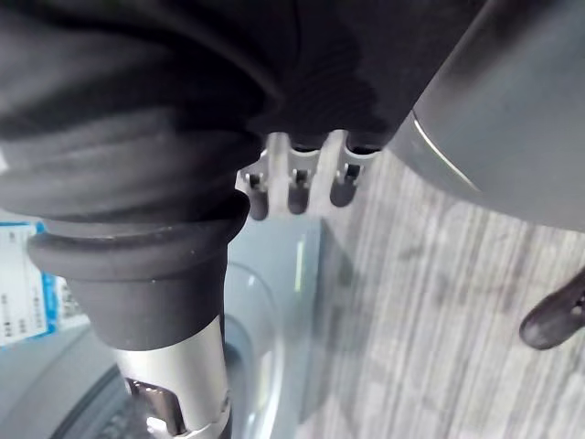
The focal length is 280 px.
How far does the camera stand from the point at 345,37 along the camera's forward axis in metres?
0.06

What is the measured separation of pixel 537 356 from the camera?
520 mm

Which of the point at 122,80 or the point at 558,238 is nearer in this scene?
the point at 122,80

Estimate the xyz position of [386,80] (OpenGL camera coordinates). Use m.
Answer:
(0.026, 0.039, -0.071)

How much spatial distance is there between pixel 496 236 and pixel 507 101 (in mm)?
441

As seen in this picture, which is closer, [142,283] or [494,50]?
[142,283]

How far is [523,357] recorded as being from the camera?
1.739ft

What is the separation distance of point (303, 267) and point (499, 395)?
0.48 m

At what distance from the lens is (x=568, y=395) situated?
50.6 cm

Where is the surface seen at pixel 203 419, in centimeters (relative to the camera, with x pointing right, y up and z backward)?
(-3.4, -7.9, -11.6)

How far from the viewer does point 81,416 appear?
16.6 centimetres

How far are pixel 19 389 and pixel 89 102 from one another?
0.17 metres

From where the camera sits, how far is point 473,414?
583 mm

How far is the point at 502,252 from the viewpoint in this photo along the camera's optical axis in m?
0.52

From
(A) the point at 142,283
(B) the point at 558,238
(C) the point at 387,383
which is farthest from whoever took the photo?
(C) the point at 387,383

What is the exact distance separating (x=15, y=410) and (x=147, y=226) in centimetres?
15.5

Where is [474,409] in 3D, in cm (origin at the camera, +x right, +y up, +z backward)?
(40.6, -38.1, -58.0)

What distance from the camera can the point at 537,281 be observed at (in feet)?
1.65

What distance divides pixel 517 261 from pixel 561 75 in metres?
0.48

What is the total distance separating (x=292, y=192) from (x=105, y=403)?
0.18 meters

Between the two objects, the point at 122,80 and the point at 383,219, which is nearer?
the point at 122,80

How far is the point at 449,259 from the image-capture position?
56.0 cm

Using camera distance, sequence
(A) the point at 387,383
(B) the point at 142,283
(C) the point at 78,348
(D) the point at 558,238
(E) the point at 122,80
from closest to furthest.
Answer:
(E) the point at 122,80 < (B) the point at 142,283 < (C) the point at 78,348 < (D) the point at 558,238 < (A) the point at 387,383
